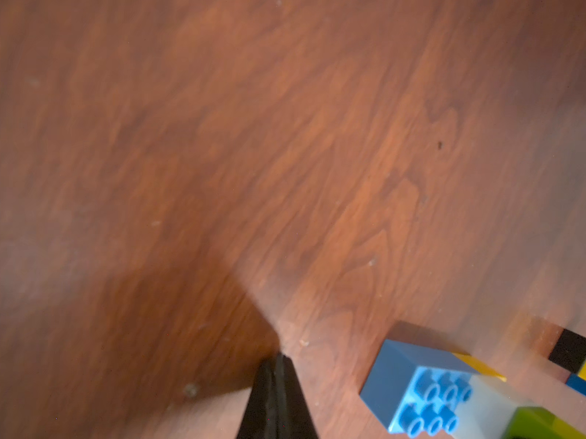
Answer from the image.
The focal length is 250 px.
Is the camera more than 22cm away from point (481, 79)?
no
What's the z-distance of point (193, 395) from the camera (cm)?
8.0
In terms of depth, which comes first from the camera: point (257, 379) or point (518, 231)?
point (257, 379)
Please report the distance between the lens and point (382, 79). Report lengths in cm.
8.6
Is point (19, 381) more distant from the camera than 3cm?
yes
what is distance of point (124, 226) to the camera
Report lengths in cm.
6.0
